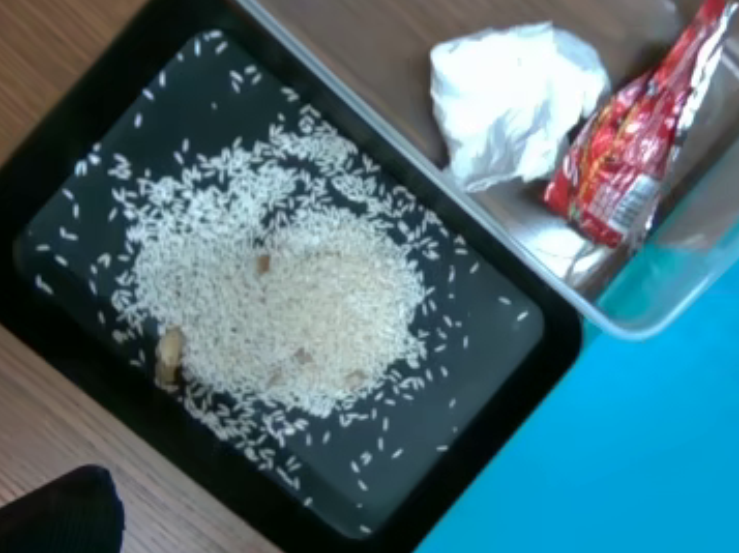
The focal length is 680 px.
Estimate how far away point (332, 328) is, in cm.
36.2
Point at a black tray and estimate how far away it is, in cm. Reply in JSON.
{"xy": [17, 206], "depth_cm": 33.7}
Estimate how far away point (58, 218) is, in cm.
35.2
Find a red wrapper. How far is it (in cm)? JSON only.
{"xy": [605, 189], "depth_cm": 34.7}
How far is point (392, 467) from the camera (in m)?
0.369
